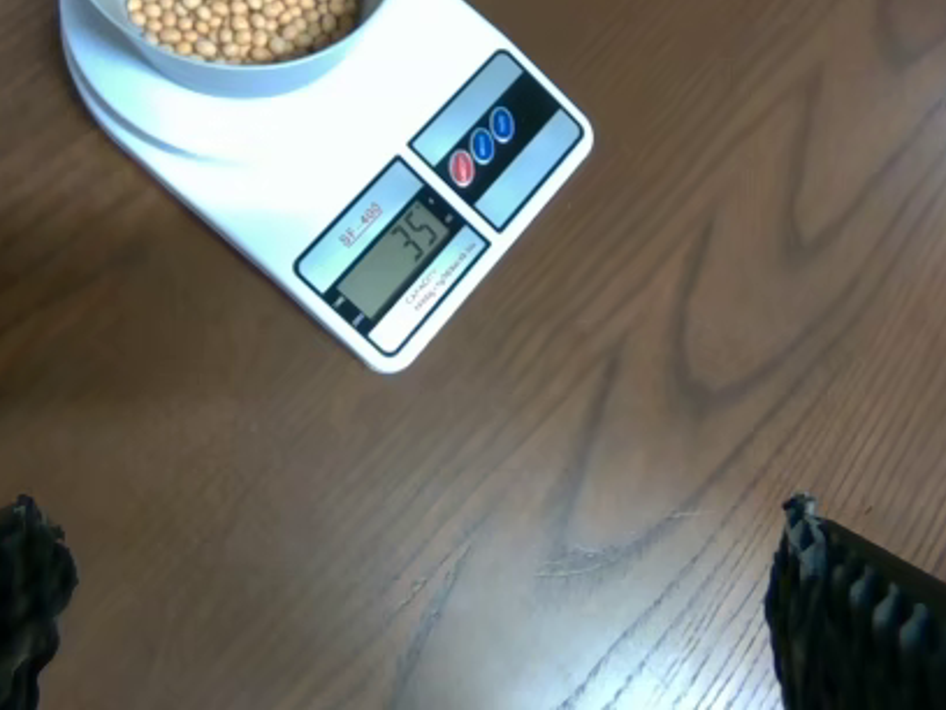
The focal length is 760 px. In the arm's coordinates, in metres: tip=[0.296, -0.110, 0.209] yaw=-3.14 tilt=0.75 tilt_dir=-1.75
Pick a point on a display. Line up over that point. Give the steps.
Display: pixel (411, 242)
Spot straight below the gripper: (330, 521)
Error right in the image ~ 0.027 m
Error up in the image ~ 0.112 m
Image right, in the arm's axes = (cos(yaw), sin(yaw)) = (cos(-3.14), sin(-3.14)) = (-1.000, -0.002)
Image up, in the arm's axes = (-sin(yaw), cos(yaw)) = (0.002, -1.000)
Move = error right * image right + error up * image up = 0.027 * (-1.000, -0.002) + 0.112 * (0.002, -1.000) = (-0.027, -0.112) m
New position = tip + move = (0.296, -0.110) + (-0.027, -0.112) = (0.269, -0.222) m
Distance to move = sqrt((-0.027)**2 + (-0.112)**2) = 0.115 m
Already lined up (within 0.02 m)? 0.115 >= 0.02, so no
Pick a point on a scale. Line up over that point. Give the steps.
Scale: pixel (376, 177)
Spot straight below the gripper: (330, 521)
Error right in the image ~ 0.011 m
Error up in the image ~ 0.138 m
Image right, in the arm's axes = (cos(yaw), sin(yaw)) = (cos(-3.14), sin(-3.14)) = (-1.000, -0.002)
Image up, in the arm's axes = (-sin(yaw), cos(yaw)) = (0.002, -1.000)
Move = error right * image right + error up * image up = 0.011 * (-1.000, -0.002) + 0.138 * (0.002, -1.000) = (-0.011, -0.138) m
New position = tip + move = (0.296, -0.110) + (-0.011, -0.138) = (0.285, -0.248) m
Distance to move = sqrt((-0.011)**2 + (-0.138)**2) = 0.138 m
Already lined up (within 0.02 m)? 0.138 >= 0.02, so no
